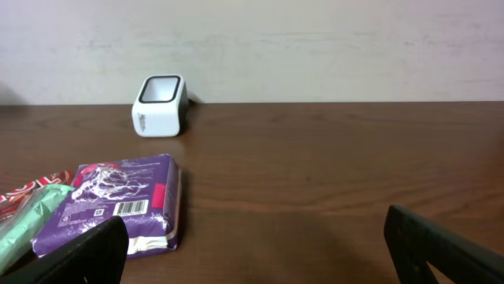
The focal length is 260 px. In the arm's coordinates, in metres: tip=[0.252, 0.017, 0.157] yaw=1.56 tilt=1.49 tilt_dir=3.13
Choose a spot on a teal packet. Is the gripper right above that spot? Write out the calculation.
Teal packet: pixel (24, 225)
Where the gripper would land: below the picture
Offset right in the picture ≈ -0.251 m
Offset up in the picture ≈ 0.129 m
Picture right, in the arm's axes = (cos(yaw), sin(yaw)) = (cos(1.56), sin(1.56)) = (0.011, 1.000)
Picture up, in the arm's axes = (-sin(yaw), cos(yaw)) = (-1.000, 0.011)
Move = offset right × picture right + offset up × picture up = -0.251 × (0.011, 1.000) + 0.129 × (-1.000, 0.011) = (-0.132, -0.250) m
New position = tip + move = (0.252, 0.017) + (-0.132, -0.250) = (0.120, -0.233) m
Length of the move = √((-0.132)² + (-0.250)²) = 0.283 m
Lined up (within 0.02 m)? 0.283 ≥ 0.02, so no
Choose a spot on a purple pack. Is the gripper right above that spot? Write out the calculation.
Purple pack: pixel (128, 188)
Where the gripper would land: below the picture
Offset right in the picture ≈ -0.138 m
Offset up in the picture ≈ 0.153 m
Picture right, in the arm's axes = (cos(yaw), sin(yaw)) = (cos(1.56), sin(1.56)) = (0.011, 1.000)
Picture up, in the arm's axes = (-sin(yaw), cos(yaw)) = (-1.000, 0.011)
Move = offset right × picture right + offset up × picture up = -0.138 × (0.011, 1.000) + 0.153 × (-1.000, 0.011) = (-0.155, -0.136) m
New position = tip + move = (0.252, 0.017) + (-0.155, -0.136) = (0.097, -0.119) m
Length of the move = √((-0.155)² + (-0.136)²) = 0.206 m
Lined up (within 0.02 m)? 0.206 ≥ 0.02, so no
